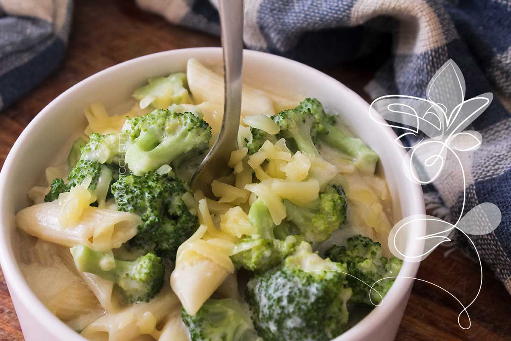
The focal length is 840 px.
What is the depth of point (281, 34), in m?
0.414
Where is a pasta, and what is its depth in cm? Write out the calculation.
Pixel: (81, 231)
Edge pixels: (15, 220), (135, 231)
Size in pixels = √((135 − 15)² + (231 − 220)²) = 121 px
Real size ≈ 4.1 cm
Distance = focal length × real size / size in pixels = 840 × 4.1 / 121 = 28.5 cm
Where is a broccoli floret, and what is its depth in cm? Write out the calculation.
Pixel: (124, 272)
Edge pixels: (71, 253), (162, 284)
Size in pixels = √((162 − 71)² + (284 − 253)²) = 96 px
Real size ≈ 3.2 cm
Distance = focal length × real size / size in pixels = 840 × 3.2 / 96 = 28.0 cm
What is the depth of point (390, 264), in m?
0.291
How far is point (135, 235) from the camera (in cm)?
28.8
